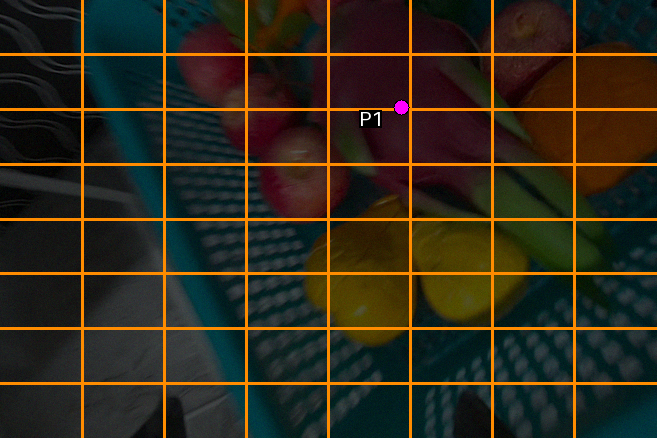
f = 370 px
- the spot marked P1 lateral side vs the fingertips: right
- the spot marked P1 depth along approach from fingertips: 5 inches
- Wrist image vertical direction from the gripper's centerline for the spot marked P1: up
